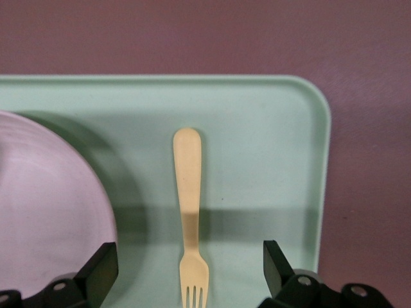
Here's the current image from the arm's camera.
<question>Say whether the fork at pixel (x=190, y=211) is less than 3 in from the pincer tips. Write 1 for yes and 0 for no.</question>
<answer>1</answer>
